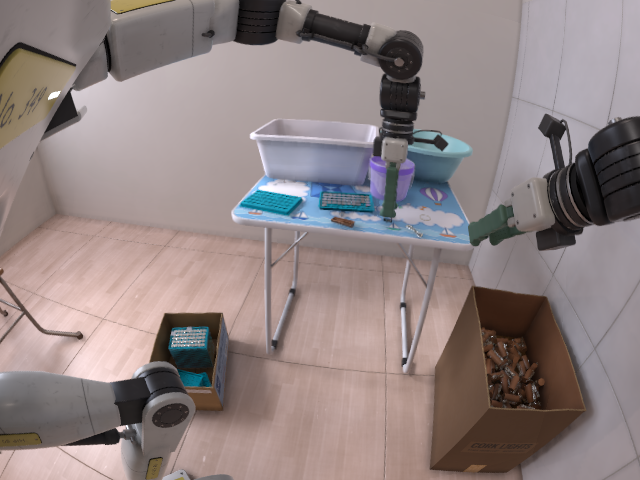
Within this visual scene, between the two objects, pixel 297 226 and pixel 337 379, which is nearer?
pixel 297 226

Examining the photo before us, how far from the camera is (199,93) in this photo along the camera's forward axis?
1334mm

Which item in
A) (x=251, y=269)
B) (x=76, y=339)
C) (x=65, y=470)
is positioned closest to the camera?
(x=65, y=470)

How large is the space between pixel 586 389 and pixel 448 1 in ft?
4.648

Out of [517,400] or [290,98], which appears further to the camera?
[290,98]

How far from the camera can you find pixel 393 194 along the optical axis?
2.039 ft

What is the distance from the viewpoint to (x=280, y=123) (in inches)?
39.72

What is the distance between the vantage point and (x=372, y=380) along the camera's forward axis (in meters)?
0.999

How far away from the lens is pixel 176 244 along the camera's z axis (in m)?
1.659

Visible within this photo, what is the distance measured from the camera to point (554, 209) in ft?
0.800

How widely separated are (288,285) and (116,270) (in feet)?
3.071

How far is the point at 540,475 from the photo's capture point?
0.554 meters

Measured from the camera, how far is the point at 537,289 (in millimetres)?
861

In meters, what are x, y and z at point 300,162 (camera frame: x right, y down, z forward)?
(-0.053, -0.212, 0.844)

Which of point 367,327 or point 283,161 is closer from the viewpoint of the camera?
point 283,161

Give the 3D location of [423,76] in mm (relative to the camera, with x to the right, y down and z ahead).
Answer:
(434, -685, 1150)

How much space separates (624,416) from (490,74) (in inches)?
51.10

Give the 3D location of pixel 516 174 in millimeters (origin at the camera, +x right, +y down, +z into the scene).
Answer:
(797, -266, 1089)

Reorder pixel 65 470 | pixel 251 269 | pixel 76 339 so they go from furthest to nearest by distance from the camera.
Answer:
pixel 251 269, pixel 76 339, pixel 65 470

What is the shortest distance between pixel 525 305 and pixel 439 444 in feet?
1.588

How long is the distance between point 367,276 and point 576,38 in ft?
4.326

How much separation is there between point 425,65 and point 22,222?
2.772 meters

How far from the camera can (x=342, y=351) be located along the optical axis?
43.60 inches
